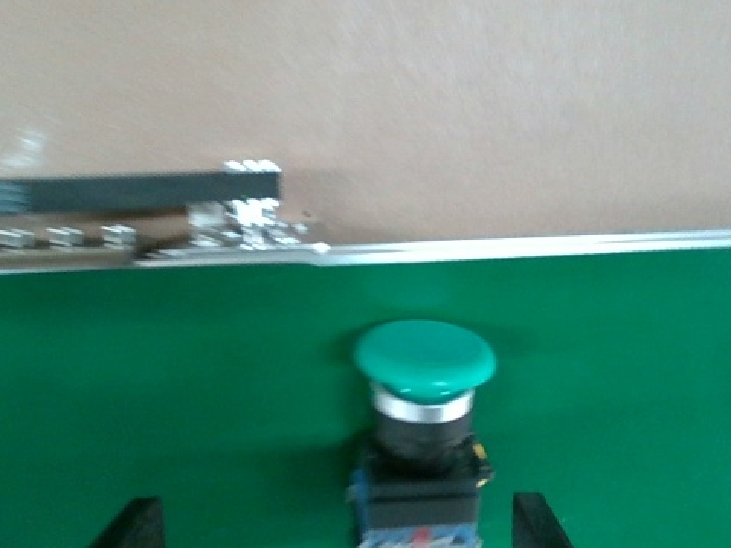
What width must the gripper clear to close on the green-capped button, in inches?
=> I'd estimate 1in.
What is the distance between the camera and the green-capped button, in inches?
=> It's roughly 7in from the lens.
